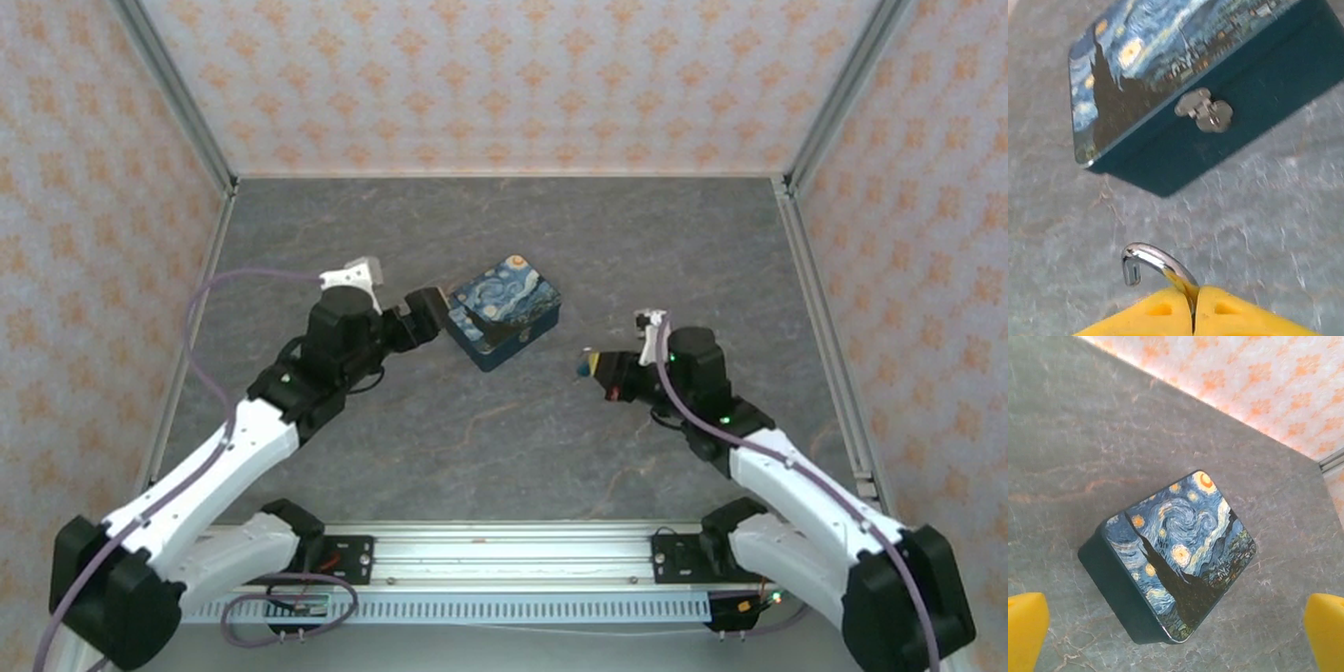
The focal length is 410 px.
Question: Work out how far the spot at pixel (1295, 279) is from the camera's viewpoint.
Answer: 218 millimeters

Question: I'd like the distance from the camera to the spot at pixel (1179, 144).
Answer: 254 millimeters

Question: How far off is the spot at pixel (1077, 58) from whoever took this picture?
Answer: 312 millimeters

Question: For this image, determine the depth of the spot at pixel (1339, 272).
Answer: 204 millimeters

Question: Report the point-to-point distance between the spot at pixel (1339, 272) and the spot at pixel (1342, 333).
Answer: 28 millimeters

